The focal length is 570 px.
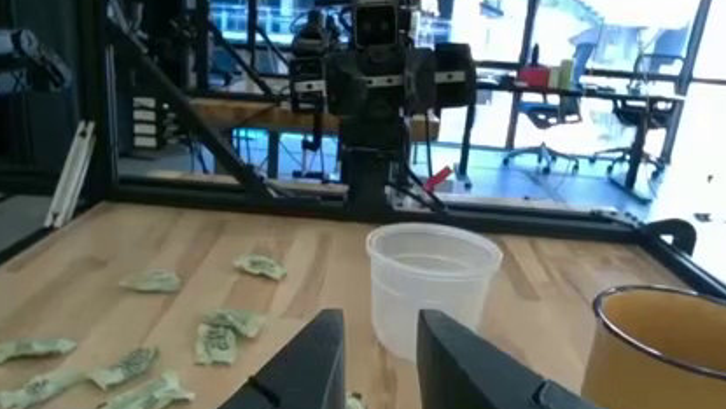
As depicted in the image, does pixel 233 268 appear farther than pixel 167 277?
Yes

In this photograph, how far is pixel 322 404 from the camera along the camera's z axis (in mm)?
70

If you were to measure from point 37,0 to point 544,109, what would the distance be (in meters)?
3.491

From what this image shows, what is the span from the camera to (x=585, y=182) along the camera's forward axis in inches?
170.19

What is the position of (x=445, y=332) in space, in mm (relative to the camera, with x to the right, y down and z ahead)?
(13, 21, 92)

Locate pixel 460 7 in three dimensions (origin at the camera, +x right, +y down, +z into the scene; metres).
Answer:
(0.740, -1.489, 4.479)

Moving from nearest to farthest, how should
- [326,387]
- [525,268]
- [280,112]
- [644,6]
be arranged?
[326,387] → [525,268] → [280,112] → [644,6]

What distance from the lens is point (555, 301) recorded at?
571 millimetres

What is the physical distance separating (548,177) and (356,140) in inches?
155.45

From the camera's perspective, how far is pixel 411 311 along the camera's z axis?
1.381 feet

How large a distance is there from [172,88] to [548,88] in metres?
3.878

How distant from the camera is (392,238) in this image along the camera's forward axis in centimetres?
48.1

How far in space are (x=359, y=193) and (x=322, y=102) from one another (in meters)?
0.190

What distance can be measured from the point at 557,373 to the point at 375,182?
1.236ft

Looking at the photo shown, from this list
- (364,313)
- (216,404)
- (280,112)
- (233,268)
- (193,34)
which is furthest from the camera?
(193,34)

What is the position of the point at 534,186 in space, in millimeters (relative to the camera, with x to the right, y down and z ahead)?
(1191, -122, 4049)

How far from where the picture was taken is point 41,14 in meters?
3.309

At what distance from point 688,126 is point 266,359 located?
188.47 inches

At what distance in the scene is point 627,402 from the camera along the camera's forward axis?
0.311 m

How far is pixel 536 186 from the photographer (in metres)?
4.054

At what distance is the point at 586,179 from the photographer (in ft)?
14.658

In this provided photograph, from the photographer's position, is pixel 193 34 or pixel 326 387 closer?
pixel 326 387
